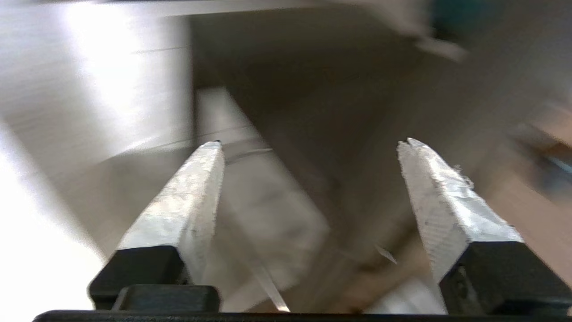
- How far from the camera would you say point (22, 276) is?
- 65.7cm
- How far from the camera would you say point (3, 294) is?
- 63.9cm
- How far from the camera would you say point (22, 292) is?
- 64.2cm
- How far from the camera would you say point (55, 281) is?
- 65.7cm
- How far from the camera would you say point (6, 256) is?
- 68.1cm
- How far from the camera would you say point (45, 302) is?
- 63.8cm
